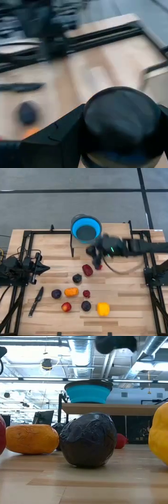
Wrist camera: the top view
| the dark purple fruit at (121, 119) observed depth | 8.0 cm. |
| the spot at pixel (152, 8) observed depth | 231.1 cm. |
| the spot at pixel (33, 127) observed depth | 43.6 cm. |
| the spot at pixel (90, 152) observed depth | 8.4 cm. |
| the spot at pixel (82, 78) observed depth | 52.3 cm. |
| the spot at pixel (33, 16) observed depth | 34.2 cm. |
| camera depth of the spot at pixel (96, 152) | 8.1 cm. |
| depth to the spot at pixel (29, 47) | 64.7 cm. |
